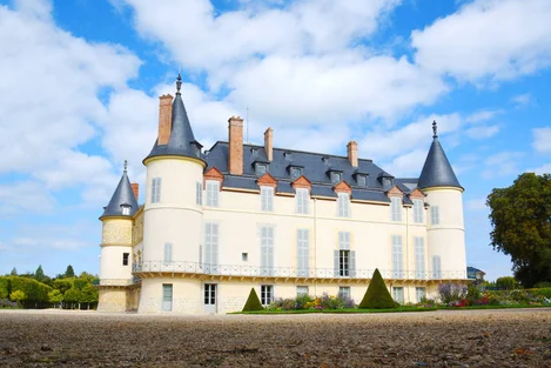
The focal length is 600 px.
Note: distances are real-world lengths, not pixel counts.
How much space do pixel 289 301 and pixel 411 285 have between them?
11.1 meters

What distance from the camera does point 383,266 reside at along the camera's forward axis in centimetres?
3679

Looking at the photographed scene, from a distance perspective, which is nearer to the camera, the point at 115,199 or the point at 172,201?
the point at 172,201

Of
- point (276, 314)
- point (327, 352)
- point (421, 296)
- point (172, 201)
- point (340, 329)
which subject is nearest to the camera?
point (327, 352)

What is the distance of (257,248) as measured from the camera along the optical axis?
34.2 meters

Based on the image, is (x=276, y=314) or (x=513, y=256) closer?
(x=276, y=314)

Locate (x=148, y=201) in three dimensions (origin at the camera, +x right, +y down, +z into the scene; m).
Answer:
(-6.76, 0.94, 32.02)

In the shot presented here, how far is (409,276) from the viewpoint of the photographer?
3726 centimetres

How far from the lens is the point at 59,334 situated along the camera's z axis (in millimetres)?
10045

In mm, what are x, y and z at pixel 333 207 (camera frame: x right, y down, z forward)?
(3455, 1412, 36213)

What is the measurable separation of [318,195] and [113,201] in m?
13.5

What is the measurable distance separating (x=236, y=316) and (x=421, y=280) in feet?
61.6

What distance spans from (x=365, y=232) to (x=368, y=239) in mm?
449

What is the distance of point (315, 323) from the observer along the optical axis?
1374 centimetres

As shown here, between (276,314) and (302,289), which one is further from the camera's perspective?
(302,289)

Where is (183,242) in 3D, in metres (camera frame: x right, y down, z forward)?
(-4.78, 3.06, 31.38)

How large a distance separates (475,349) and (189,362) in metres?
3.01

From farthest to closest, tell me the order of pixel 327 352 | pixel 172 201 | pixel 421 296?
pixel 421 296, pixel 172 201, pixel 327 352

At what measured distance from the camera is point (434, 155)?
39790mm

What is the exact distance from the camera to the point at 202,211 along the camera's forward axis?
32.9 m

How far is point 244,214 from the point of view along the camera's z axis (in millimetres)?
34109

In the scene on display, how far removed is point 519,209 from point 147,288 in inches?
1034

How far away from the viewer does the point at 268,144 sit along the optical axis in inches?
1464
